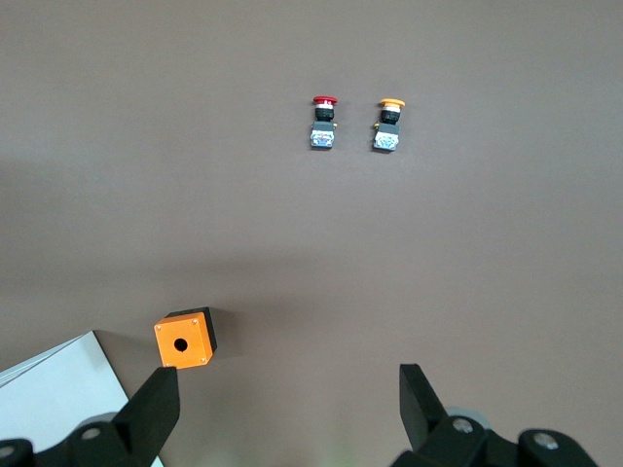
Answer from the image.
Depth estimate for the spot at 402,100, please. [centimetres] Roughly 60.8 cm from the viewpoint.
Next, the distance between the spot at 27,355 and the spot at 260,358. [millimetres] I get 418 mm.
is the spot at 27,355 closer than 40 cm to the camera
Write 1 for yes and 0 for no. 0
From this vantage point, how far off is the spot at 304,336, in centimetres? Looks like 65.7 cm.
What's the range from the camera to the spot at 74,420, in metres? 0.543 m from the camera.
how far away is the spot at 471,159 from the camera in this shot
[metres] Depth: 0.617 m.
